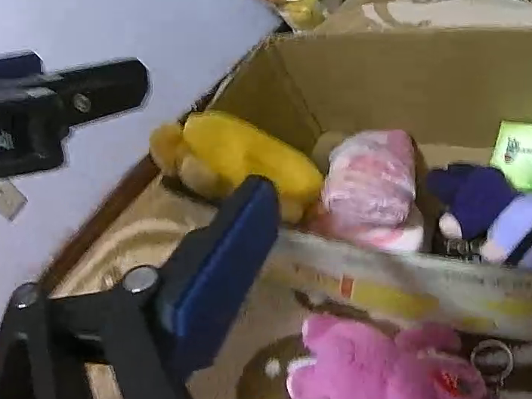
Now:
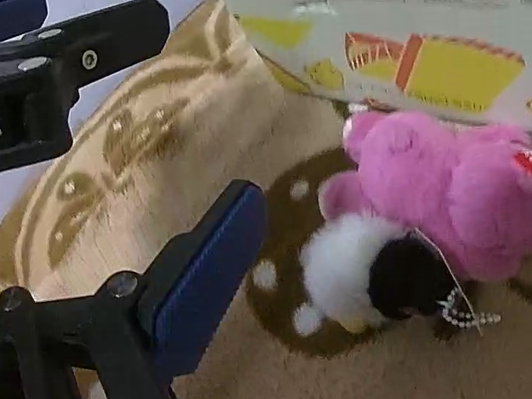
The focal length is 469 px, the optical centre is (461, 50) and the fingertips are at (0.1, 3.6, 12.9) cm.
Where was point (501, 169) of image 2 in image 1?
[425, 386]
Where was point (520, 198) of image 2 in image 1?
out of view
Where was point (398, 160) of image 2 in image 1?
[345, 367]
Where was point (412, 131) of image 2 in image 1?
[354, 345]
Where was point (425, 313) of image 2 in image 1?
out of view
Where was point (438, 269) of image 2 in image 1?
out of view
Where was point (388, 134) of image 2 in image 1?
[335, 345]
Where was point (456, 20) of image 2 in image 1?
[377, 276]
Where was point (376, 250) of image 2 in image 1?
out of view
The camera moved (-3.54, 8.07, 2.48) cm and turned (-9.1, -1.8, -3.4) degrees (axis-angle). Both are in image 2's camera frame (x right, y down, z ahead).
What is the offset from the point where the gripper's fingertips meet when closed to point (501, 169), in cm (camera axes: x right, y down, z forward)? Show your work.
In image 1: (425, 386)
Lens distortion: too large to triangulate
Estimated depth ≈ 17.9 cm
Right of the camera ≈ 1.6 cm
Down from the camera ≈ 4.7 cm
Offset = (right, down, depth) − fingertips = (1.6, 4.7, 17.9) − (0.1, 3.6, 12.9) = (1.5, 1.1, 5.0) cm
If I closed now, would that point be between the fingertips? no
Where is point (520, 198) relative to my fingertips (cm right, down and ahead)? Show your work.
In image 1: out of view, so can't triangulate
Estimated depth ≈ 17.3 cm
Right of the camera ≈ 2.3 cm
Down from the camera ≈ 5.7 cm
Offset = (right, down, depth) − fingertips = (2.3, 5.7, 17.3) − (0.1, 3.6, 12.9) = (2.2, 2.1, 4.4) cm
If I closed now, would that point be between the fingertips? no
